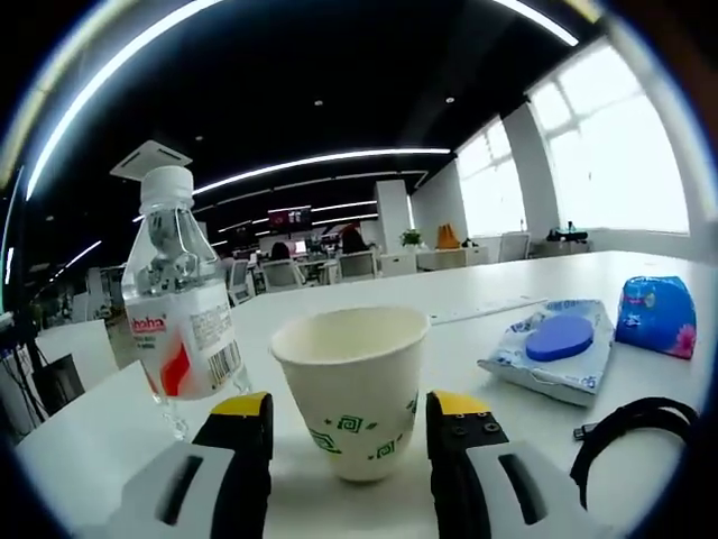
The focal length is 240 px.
distance point x=365, y=204 to the white table at x=505, y=309 (meters): 5.61
3D distance between point x=550, y=245 and point x=427, y=134 (meters): 2.85
the white table at x=505, y=309 depth estimate (meters): 0.34
point x=432, y=228 distance to camera (meters): 5.60
more remote of point x=550, y=245 and point x=535, y=216: point x=535, y=216
point x=427, y=134 camera distance (meters): 3.50
distance between point x=218, y=229 and point x=348, y=154 (meters): 3.48
